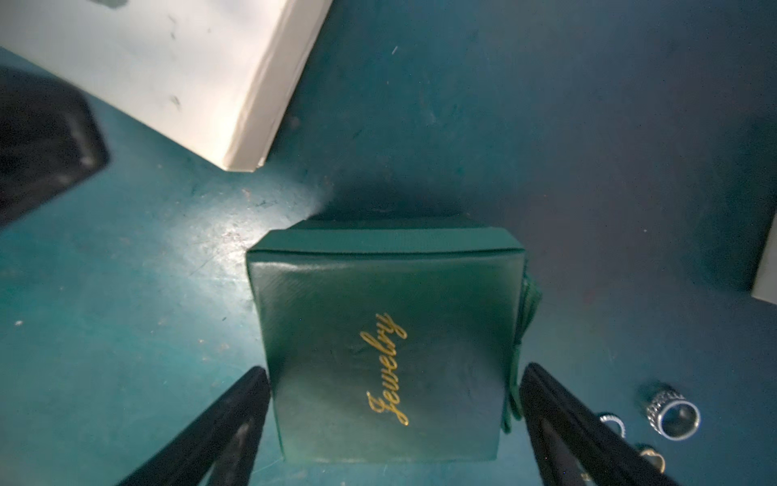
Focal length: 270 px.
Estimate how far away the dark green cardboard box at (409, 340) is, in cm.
8.3
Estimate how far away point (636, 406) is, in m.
0.149
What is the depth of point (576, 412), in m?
0.073
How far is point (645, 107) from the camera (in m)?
0.127
